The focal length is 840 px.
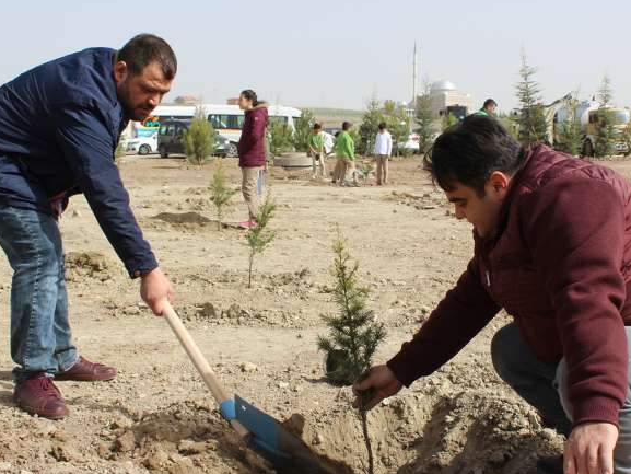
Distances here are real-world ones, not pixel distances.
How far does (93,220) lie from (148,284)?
7580 mm

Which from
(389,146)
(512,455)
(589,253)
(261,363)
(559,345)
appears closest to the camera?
(589,253)

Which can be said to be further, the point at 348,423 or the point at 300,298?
the point at 300,298

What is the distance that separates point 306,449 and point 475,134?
162 centimetres

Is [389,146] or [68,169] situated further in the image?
[389,146]

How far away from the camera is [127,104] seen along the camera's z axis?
371 centimetres

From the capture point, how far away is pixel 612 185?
2404mm

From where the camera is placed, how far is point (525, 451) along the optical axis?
3.38m

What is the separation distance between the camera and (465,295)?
3.11 m

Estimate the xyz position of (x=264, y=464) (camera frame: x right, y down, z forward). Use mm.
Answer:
(-207, 921, 3434)

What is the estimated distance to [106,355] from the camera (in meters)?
4.85

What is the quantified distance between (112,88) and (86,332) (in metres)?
2.22

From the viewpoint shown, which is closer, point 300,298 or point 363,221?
point 300,298

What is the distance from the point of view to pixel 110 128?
143 inches

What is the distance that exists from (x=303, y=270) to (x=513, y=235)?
15.9 ft

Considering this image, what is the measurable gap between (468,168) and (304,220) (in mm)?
8954

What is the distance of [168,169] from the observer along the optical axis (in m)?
24.3

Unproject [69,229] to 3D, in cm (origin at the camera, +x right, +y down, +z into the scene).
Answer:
(-283, -9, 983)

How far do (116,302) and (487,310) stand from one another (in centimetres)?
373

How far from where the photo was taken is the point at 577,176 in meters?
2.37

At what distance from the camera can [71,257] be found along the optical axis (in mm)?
7264

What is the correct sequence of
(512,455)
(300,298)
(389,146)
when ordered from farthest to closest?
(389,146) > (300,298) > (512,455)

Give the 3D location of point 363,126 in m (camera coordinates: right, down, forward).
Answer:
(1.82, -4.18, 31.76)
